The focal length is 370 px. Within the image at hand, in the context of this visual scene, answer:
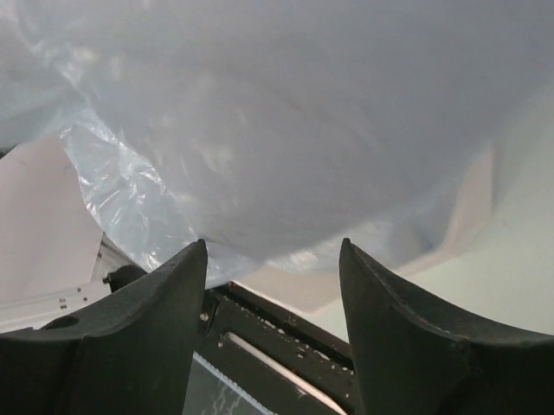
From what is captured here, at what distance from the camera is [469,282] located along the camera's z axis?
1.395ft

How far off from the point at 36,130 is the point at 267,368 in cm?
46.2

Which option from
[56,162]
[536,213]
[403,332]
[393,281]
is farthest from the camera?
[56,162]

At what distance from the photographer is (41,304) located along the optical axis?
20.23 inches

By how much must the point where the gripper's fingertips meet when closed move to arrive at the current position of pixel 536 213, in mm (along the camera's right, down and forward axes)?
(279, -11, 247)

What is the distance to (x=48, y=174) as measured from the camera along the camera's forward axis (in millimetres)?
763

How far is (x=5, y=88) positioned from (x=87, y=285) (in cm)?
39.8

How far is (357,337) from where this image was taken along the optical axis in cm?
12.1

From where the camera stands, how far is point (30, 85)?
24.0 cm

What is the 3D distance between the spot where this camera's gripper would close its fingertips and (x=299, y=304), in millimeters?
426

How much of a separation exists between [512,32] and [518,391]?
51.0 centimetres

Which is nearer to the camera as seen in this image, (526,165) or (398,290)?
(398,290)

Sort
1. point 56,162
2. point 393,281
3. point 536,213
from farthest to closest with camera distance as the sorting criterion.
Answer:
1. point 56,162
2. point 536,213
3. point 393,281

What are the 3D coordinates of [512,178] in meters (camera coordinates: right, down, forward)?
(0.263, -0.032, 0.413)

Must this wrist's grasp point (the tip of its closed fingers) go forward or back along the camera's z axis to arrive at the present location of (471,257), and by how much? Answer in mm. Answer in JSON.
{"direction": "forward", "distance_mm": 278}

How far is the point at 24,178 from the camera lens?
2.399ft

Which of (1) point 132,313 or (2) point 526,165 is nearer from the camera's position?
(1) point 132,313

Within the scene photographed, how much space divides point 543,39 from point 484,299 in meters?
0.30

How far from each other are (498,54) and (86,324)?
512 millimetres

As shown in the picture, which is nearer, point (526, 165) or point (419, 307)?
point (419, 307)

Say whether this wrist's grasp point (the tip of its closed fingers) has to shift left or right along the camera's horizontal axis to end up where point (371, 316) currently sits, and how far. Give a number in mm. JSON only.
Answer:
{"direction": "right", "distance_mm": 28}

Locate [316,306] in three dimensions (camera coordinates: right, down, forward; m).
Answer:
(0.057, 0.143, 0.537)

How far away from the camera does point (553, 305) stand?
0.38m

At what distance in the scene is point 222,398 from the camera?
0.61m

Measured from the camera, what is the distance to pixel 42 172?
75.4cm

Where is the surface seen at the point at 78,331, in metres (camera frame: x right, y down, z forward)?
(-0.036, 0.022, 0.066)

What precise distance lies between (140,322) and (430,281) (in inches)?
17.13
